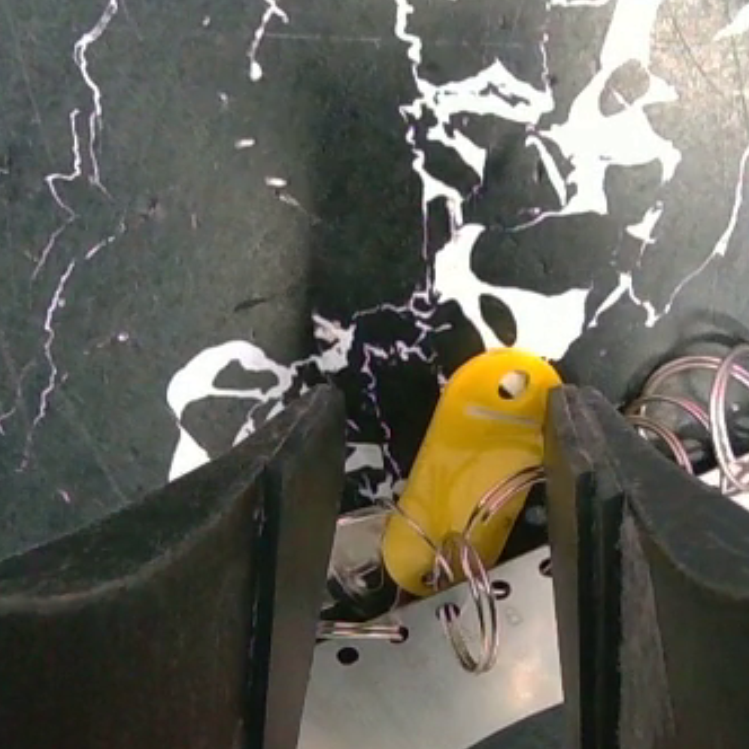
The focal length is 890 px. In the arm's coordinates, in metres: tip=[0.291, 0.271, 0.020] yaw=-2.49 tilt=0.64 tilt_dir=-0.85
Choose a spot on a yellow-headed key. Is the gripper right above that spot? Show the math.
Yellow-headed key: pixel (481, 465)
Going straight down, the gripper lands at: (443, 401)
Error right in the picture ≈ 0.007 m
Error up in the picture ≈ -0.009 m
Picture right, in the arm's axes = (cos(yaw), sin(yaw)) = (cos(-2.49), sin(-2.49)) = (-0.795, -0.606)
Picture up, in the arm's axes = (-sin(yaw), cos(yaw)) = (0.606, -0.795)
Move = error right × picture right + error up × picture up = 0.007 × (-0.795, -0.606) + (-0.009) × (0.606, -0.795) = (-0.011, 0.003) m
New position = tip + move = (0.291, 0.271) + (-0.011, 0.003) = (0.280, 0.274) m
Distance to move = √((-0.011)² + 0.003²) = 0.011 m
Lined up (within 0.02 m)? 0.011 < 0.02, so yes
